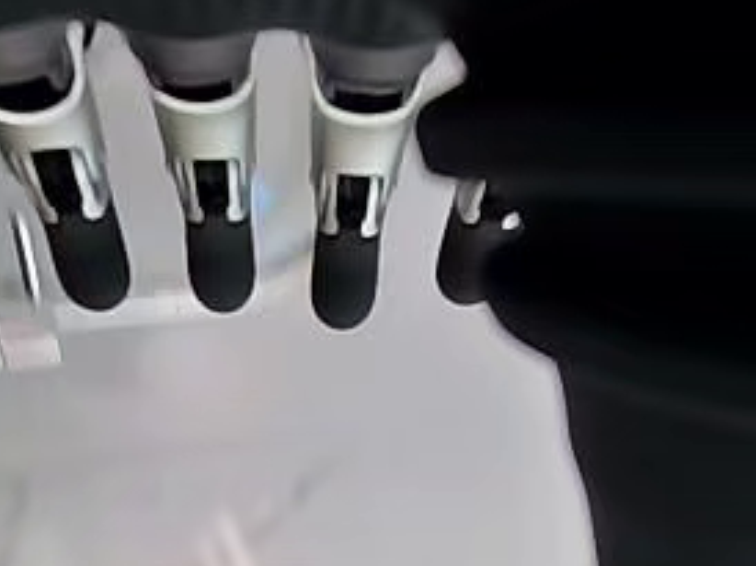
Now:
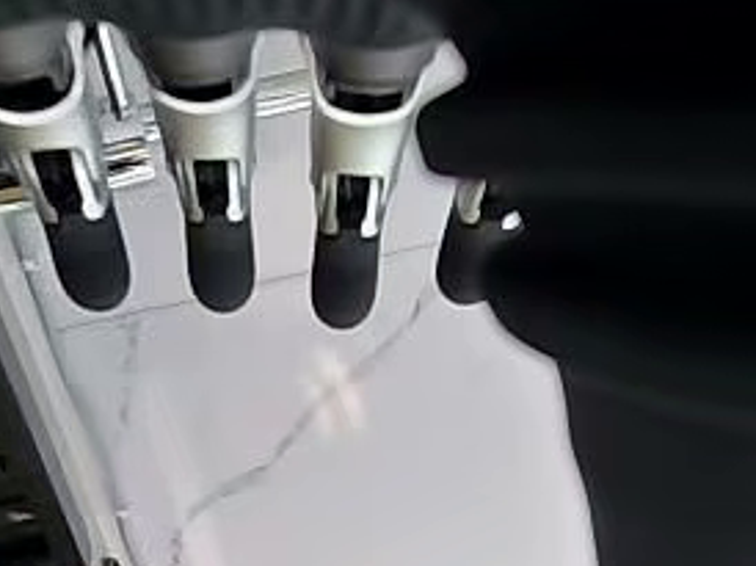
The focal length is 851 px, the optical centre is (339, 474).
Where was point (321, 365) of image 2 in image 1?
[217, 528]
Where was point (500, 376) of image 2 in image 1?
[382, 558]
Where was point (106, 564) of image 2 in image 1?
out of view
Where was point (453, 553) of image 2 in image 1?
out of view
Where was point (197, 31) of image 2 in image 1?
on the gripper
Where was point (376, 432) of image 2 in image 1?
out of view
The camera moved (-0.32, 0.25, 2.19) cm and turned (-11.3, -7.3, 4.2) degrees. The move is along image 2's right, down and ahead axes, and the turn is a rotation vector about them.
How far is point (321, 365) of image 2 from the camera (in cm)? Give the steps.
Same point in image 1: (217, 528)
Lens distortion: small
With the camera's turn undone = (217, 528) rotated by (11.3, 7.3, -4.2) degrees = (324, 364)
Parallax in x = 324 - 321 = 3 px, too small to triangulate
Depth: about 67.1 cm
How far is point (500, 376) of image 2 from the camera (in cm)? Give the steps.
Same point in image 1: (382, 558)
Lens distortion: small
With the camera's turn undone = (382, 558) rotated by (11.3, 7.3, -4.2) degrees = (492, 382)
Parallax in x = 492 - 500 = -8 px, too small to triangulate
Depth: about 70.8 cm
